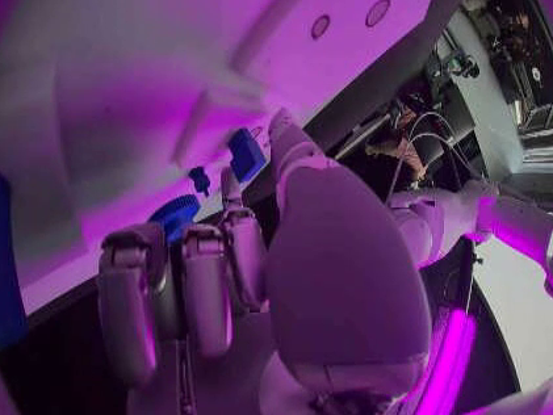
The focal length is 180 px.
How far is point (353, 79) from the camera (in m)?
0.171
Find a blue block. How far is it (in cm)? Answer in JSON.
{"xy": [247, 160], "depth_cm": 11.4}
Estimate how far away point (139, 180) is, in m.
0.097
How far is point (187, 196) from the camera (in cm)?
16.8
